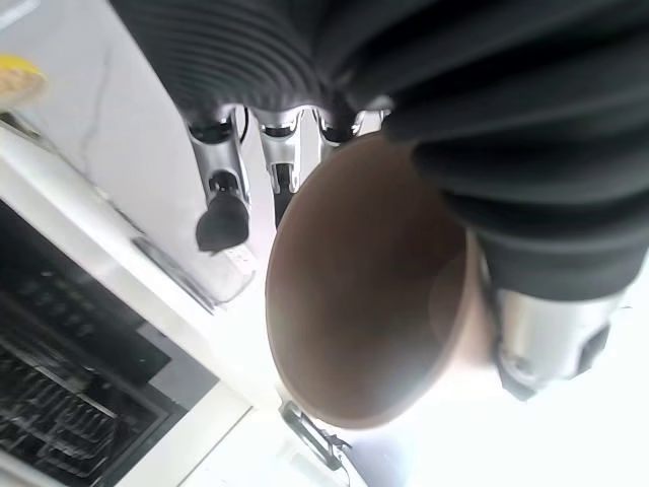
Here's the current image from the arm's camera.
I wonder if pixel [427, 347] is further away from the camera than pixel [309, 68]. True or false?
True

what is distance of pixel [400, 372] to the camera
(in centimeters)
Roughly 12.5 cm

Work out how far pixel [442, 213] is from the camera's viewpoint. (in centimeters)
Roughly 13.6 cm

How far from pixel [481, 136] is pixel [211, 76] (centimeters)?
Roughly 6.2 cm

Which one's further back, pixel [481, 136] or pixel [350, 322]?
Pixel [350, 322]

